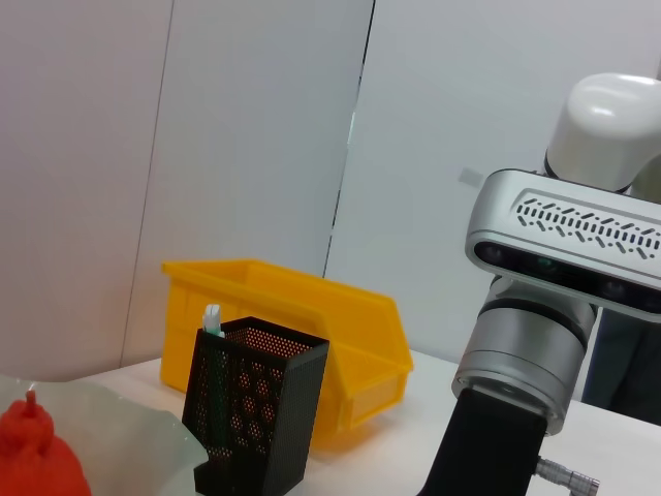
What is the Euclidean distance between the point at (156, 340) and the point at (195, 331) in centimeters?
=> about 13.2 cm
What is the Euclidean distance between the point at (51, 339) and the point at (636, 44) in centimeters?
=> about 76.2 cm
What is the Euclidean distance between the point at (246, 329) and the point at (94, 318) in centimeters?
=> about 20.1 cm
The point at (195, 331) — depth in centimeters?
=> about 58.6 cm
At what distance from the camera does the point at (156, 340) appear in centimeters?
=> about 69.7 cm
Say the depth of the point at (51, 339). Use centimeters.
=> about 57.5 cm
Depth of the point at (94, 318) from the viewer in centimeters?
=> about 61.3 cm
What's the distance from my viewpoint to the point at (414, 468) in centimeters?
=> about 53.6 cm
